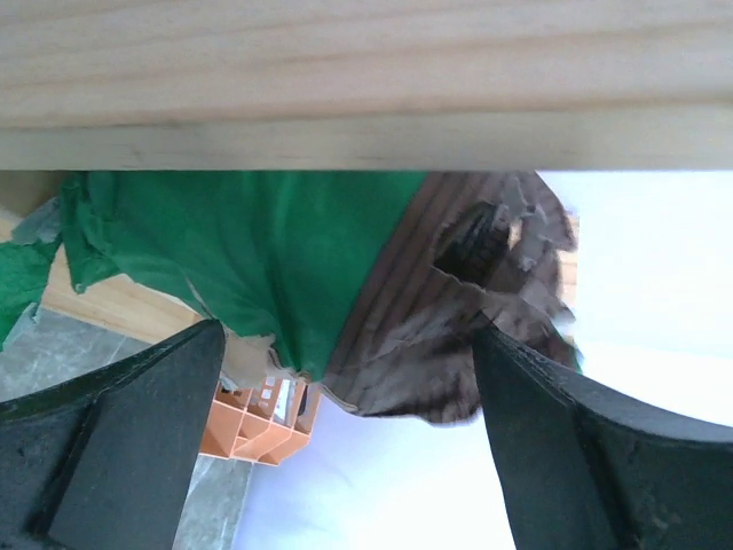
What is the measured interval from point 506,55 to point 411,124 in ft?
0.05

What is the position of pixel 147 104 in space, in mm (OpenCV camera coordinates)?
(-40, -32, 81)

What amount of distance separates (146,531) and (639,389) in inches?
30.36

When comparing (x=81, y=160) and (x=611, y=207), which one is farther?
(x=611, y=207)

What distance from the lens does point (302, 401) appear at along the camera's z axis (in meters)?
0.81

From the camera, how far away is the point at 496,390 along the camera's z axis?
119mm

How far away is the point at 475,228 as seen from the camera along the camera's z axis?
12.2 centimetres

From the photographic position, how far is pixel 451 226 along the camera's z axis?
0.392 feet

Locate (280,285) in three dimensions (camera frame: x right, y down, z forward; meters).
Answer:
(-0.025, 0.002, 0.131)

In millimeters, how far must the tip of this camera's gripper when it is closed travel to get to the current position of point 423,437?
693

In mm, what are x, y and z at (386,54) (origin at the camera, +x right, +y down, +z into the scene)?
(3, -33, 67)

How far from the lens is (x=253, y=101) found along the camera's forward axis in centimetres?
7.4

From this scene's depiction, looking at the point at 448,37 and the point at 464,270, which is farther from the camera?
the point at 464,270

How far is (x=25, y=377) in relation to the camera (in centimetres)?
42.0

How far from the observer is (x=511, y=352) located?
110 millimetres

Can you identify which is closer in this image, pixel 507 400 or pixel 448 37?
pixel 448 37

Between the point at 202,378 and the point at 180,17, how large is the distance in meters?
0.09

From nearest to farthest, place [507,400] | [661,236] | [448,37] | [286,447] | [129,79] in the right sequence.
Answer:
[448,37], [129,79], [507,400], [661,236], [286,447]

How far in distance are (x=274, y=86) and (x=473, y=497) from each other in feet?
2.56

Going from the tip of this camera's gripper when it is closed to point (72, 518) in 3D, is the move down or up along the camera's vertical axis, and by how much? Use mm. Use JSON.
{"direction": "down", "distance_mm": 21}

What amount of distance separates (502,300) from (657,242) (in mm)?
434

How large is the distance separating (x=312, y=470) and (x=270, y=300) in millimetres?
772

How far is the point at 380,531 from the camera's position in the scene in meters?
0.75

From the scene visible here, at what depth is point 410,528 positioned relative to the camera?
0.73 m

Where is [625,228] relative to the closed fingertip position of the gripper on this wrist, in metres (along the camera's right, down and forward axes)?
(0.267, -0.070, 0.310)

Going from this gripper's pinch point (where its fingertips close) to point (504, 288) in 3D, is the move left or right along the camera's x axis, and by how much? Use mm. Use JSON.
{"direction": "right", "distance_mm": 38}

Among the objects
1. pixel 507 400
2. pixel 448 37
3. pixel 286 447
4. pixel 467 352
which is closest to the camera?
pixel 448 37
